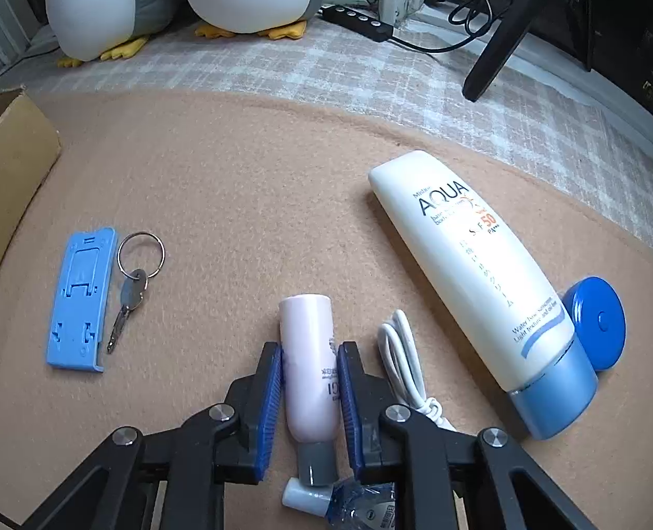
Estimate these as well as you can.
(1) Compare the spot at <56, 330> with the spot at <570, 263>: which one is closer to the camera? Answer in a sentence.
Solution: Between the spot at <56, 330> and the spot at <570, 263>, the one more in the foreground is the spot at <56, 330>.
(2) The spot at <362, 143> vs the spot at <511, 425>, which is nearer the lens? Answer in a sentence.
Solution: Of the spot at <362, 143> and the spot at <511, 425>, nearest the camera position is the spot at <511, 425>.
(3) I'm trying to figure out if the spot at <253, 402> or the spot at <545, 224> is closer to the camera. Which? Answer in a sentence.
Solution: In the comparison between the spot at <253, 402> and the spot at <545, 224>, the closer to the camera is the spot at <253, 402>.
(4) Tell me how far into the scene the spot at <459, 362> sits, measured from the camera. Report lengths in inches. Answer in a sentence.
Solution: From where the picture was taken, the spot at <459, 362> is about 5.0 inches away.
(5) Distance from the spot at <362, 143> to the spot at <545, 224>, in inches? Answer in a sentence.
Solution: The actual distance between the spot at <545, 224> and the spot at <362, 143> is close to 4.6 inches.
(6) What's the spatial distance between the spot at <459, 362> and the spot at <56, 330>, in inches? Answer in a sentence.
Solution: The Euclidean distance from the spot at <459, 362> to the spot at <56, 330> measures 7.8 inches.
